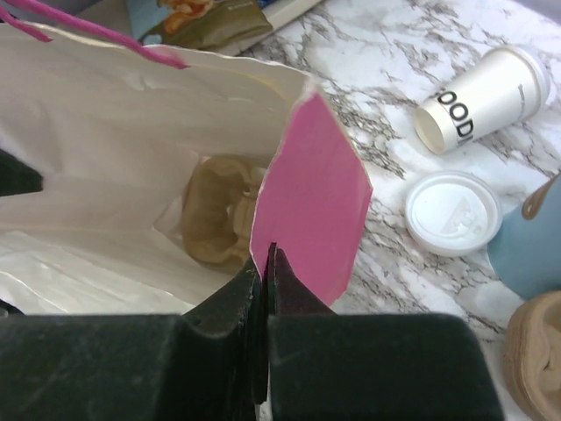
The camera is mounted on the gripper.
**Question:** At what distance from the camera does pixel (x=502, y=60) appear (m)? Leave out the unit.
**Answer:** 0.361

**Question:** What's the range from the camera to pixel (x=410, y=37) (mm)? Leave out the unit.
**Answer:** 490

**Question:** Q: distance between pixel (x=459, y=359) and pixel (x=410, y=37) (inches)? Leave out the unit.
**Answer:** 21.9

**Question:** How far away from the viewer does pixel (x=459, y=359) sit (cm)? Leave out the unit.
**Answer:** 3.1

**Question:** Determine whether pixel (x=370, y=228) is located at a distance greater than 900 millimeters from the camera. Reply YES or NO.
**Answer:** NO

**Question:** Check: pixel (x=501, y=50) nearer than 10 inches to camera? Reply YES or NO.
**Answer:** NO

